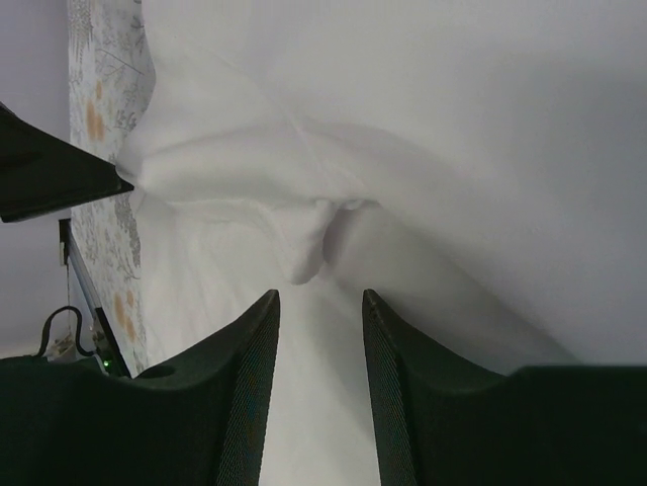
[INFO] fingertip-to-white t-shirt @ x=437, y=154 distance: 6.6 centimetres
